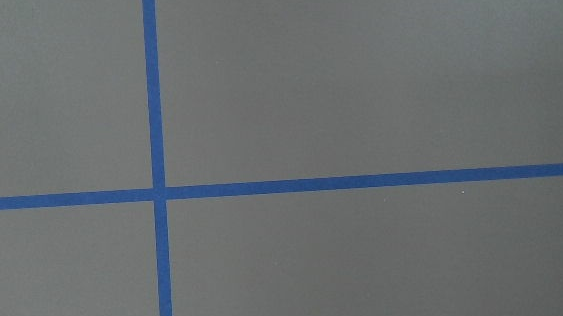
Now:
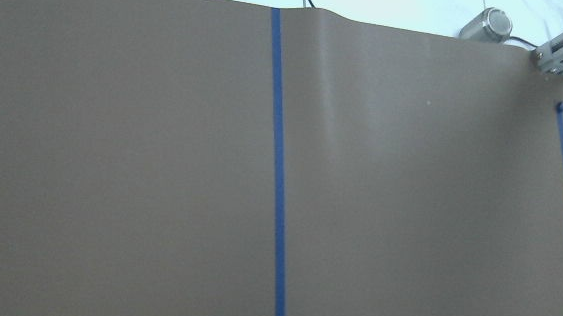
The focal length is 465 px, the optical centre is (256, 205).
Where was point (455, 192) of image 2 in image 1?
out of view
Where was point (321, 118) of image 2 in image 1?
out of view
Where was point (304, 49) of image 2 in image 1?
out of view
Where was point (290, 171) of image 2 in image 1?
out of view
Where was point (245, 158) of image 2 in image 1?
out of view
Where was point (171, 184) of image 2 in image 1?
out of view
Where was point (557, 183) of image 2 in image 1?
out of view
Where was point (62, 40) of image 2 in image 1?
out of view
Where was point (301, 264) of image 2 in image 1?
out of view
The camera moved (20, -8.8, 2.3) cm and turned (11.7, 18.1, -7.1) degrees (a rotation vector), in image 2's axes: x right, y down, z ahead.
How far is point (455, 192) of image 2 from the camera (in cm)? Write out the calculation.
Same point in image 1: out of view, so can't triangulate
Estimated depth ≈ 55.9 cm
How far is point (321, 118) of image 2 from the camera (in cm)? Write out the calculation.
Same point in image 1: out of view, so can't triangulate
Estimated depth ≈ 51.7 cm
